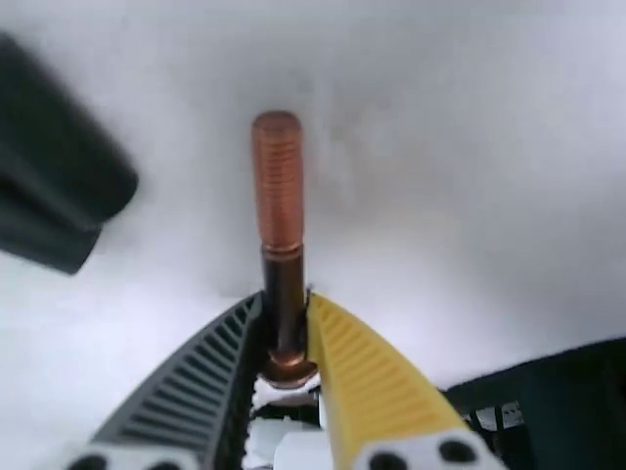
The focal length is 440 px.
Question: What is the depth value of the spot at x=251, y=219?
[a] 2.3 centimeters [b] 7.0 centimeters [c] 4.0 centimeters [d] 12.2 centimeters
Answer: d

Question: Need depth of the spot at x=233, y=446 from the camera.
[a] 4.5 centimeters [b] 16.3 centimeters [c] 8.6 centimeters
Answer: c

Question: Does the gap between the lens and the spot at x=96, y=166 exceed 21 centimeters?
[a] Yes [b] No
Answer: b

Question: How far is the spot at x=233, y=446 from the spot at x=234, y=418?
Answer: 0.6 centimeters

